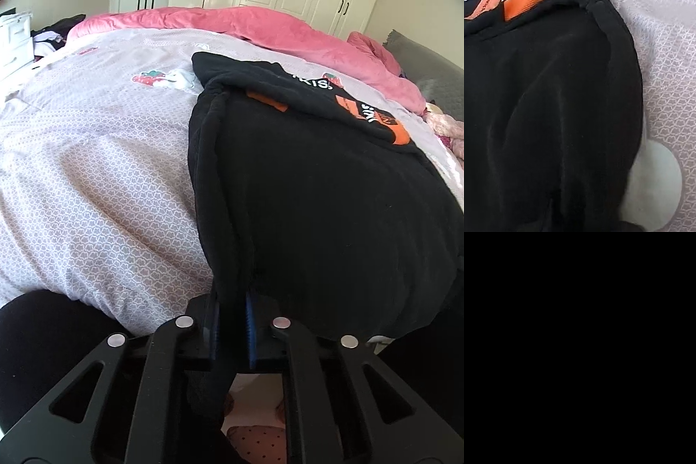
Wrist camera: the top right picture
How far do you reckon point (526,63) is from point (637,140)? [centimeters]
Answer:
9.3 cm
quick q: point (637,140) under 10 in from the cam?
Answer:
yep
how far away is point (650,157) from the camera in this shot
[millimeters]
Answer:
120 mm
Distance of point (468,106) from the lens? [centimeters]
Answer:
15.4 cm
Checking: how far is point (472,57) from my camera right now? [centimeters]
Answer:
19.7 cm
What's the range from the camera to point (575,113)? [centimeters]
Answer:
12.6 cm
